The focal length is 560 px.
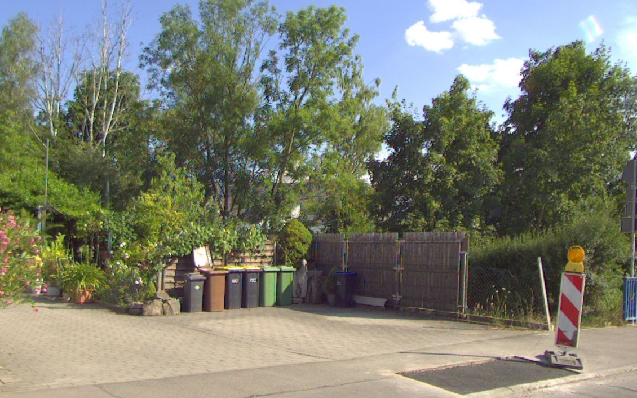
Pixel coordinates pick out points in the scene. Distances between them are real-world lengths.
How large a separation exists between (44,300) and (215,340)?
733 cm

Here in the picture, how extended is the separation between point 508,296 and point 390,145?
364 inches

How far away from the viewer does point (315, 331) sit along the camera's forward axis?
10.7 metres

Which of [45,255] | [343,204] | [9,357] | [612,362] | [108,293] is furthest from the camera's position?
[343,204]

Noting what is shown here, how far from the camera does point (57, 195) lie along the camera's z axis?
23.1 metres

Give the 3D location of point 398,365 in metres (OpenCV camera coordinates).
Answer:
(1.09, 2.19, 7.59)

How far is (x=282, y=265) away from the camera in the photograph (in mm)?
15415

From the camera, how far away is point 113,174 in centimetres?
3289

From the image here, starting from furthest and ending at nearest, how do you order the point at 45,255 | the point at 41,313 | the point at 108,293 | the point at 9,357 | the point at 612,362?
the point at 45,255
the point at 108,293
the point at 41,313
the point at 612,362
the point at 9,357

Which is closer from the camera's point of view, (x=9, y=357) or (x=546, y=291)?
(x=9, y=357)

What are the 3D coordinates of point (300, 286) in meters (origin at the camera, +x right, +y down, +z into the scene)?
(-0.53, 2.43, 16.00)

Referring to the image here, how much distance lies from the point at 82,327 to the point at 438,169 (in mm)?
14940

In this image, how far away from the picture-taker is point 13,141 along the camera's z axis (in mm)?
35825

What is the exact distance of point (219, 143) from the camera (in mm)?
28162

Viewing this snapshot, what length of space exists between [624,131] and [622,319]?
15859mm

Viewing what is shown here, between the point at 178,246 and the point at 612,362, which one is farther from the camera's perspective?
the point at 178,246

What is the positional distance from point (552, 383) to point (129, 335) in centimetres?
666

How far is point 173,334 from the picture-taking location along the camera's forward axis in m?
9.85

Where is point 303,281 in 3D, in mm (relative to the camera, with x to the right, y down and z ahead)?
(-443, 2303, 16122)

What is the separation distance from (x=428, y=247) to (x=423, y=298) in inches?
46.6

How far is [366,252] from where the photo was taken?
15300 mm

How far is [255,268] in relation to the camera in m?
14.4

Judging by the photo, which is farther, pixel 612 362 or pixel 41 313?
pixel 41 313
